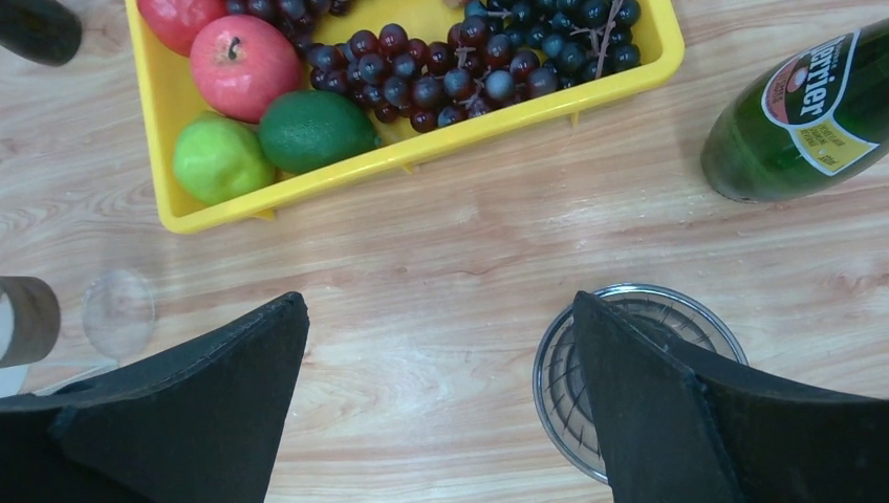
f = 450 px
Query: The green bottle located at (801, 131) sideways from the fingers: how far?
Result: right 16.3 cm
Query: How far must I push the gripper forward so the fingertips line up with the green bottle located at (801, 131)?
Result: ~8.2 cm
